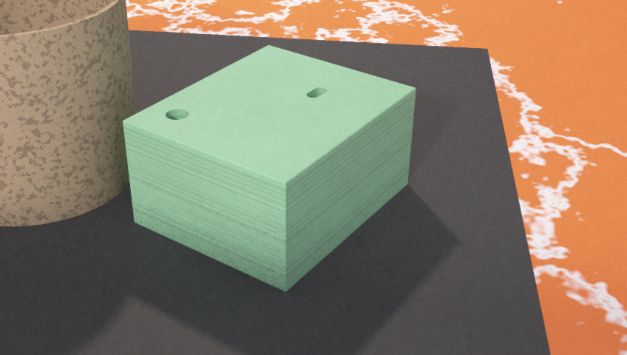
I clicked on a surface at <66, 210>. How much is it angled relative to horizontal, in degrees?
86°.
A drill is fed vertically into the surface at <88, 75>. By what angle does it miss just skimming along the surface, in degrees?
1°.
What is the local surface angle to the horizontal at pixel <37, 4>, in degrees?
89°.
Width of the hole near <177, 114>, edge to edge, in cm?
1.4 cm.
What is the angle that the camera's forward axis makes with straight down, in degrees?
58°.
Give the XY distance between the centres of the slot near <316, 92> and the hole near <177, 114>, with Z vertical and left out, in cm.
8.6 cm.
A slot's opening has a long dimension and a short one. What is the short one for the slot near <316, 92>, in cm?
0.8 cm.
